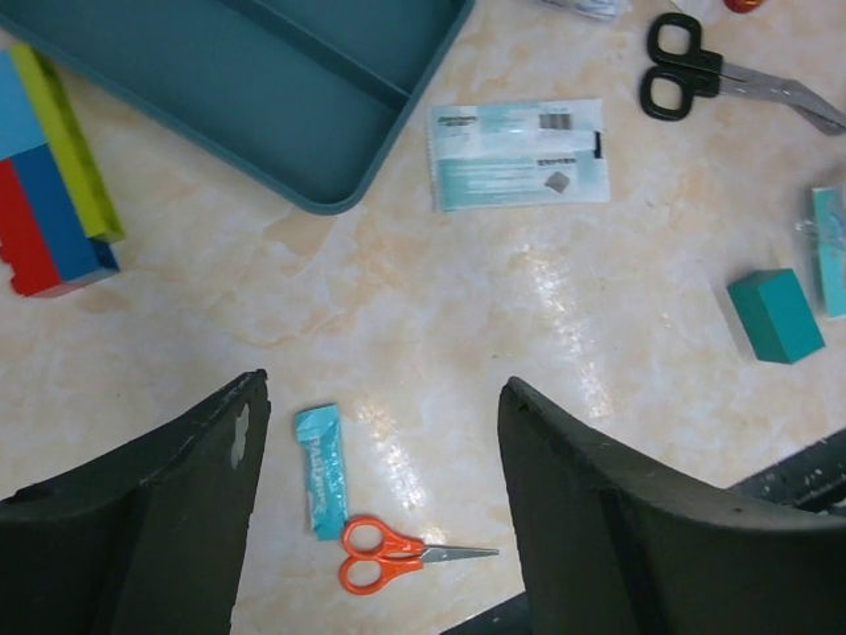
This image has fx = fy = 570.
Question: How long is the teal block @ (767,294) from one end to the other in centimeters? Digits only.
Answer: 5.5

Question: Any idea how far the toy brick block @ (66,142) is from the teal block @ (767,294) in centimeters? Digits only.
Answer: 37.6

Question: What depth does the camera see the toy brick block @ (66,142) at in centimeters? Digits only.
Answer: 26.9

